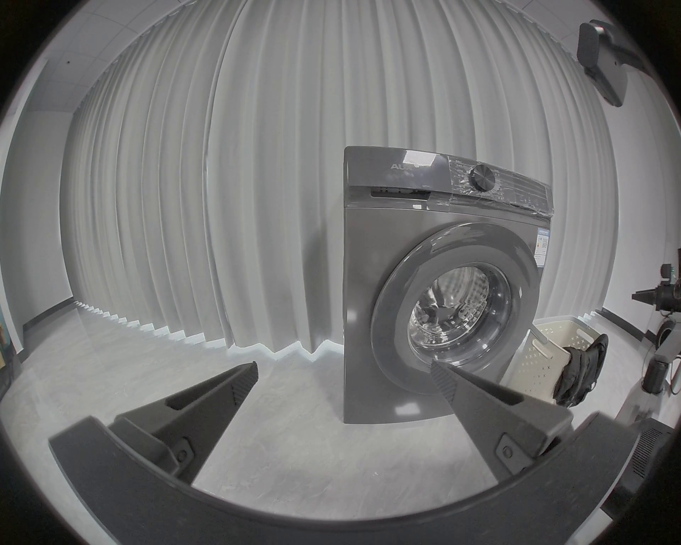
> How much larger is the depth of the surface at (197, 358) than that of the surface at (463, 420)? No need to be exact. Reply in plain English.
It's 30 inches farther away.
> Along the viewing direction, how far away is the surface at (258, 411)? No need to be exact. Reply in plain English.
It's roughly 23 inches from the lens.
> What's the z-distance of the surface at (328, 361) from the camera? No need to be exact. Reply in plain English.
Looks like 36 inches.
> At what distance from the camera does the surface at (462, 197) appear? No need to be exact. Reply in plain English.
Roughly 13 inches.
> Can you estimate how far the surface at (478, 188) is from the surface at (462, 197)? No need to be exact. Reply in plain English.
My estimate is 2 inches.
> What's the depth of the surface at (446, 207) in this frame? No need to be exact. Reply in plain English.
Maybe 13 inches.
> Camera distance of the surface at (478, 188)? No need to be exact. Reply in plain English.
Maybe 12 inches.
